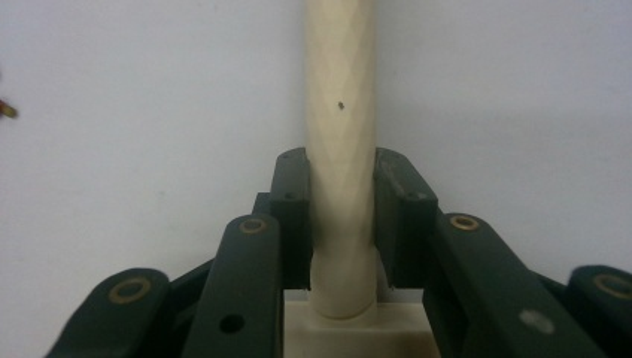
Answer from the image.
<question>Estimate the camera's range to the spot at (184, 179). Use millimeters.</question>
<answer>Looks like 125 millimeters.</answer>
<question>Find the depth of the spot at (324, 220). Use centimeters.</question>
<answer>I'd estimate 9.0 centimeters.</answer>
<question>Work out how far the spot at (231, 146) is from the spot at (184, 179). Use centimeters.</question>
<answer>It's about 2.3 centimeters.</answer>
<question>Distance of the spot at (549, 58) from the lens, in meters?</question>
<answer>0.112 meters, roughly.</answer>
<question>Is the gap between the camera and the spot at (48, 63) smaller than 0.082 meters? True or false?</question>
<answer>false</answer>
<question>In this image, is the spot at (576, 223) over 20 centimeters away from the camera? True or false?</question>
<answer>false</answer>
